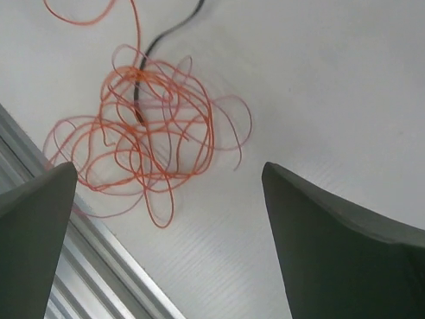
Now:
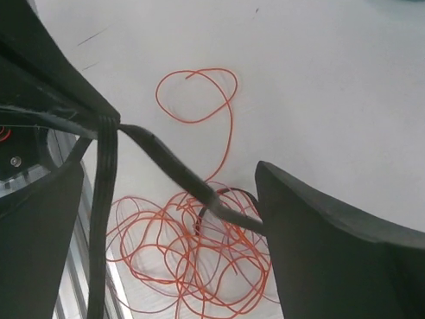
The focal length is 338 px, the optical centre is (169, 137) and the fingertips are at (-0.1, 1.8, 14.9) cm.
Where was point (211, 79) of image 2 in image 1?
out of view
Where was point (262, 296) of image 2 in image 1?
[213, 149]
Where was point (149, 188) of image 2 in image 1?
[78, 102]
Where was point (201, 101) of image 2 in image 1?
out of view
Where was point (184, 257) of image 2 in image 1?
[133, 150]
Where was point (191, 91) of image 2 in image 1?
out of view
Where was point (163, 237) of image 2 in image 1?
[109, 142]
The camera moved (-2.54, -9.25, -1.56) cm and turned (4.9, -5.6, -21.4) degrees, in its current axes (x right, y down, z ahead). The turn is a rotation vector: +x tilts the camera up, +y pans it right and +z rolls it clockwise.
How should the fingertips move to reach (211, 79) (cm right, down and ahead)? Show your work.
In image 1: out of view, so can't triangulate
Estimated depth ~ 38.9 cm
Right of the camera = (x - centre x) * depth / focal length = (211 - 169) * 38.9 / 338 = 4.8 cm
Down from the camera = (y - centre y) * depth / focal length = (79 - 137) * 38.9 / 338 = -6.7 cm
Offset = (right, down, depth) - fingertips = (4.8, -6.7, 38.9) - (-0.1, 1.8, 14.9) = (4.9, -8.5, 24.0) cm
Between the fingers? no
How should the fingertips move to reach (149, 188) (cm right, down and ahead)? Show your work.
In image 1: (78, 102)
Lens distortion: small
Without the rotation = (78, 102) rotated by (-4.9, 5.6, 21.4) degrees = (126, 107)
Parallax in y = 107 - 188 = -81 px
Pixels from centre = 107 - 137 = -30 px
Depth = (focal length * move down - pixels from centre * move ahead) / parallax = (338 * (-9.25) - (-30) * (-1.56)) / (-81) = (-3126.5 - 46.8) / (-81) = -3173.3 / (-81) = 39.2 cm
Right of the camera = (x - centre x) * depth / focal length = (149 - 169) * 39.2 / 338 = -2.3 cm
Down from the camera = (y - centre y) * depth / focal length = (188 - 137) * 39.2 / 338 = 5.9 cm
Offset = (right, down, depth) - fingertips = (-2.3, 5.9, 39.2) - (-0.1, 1.8, 14.9) = (-2.2, 4.1, 24.3) cm
Between the fingers? no
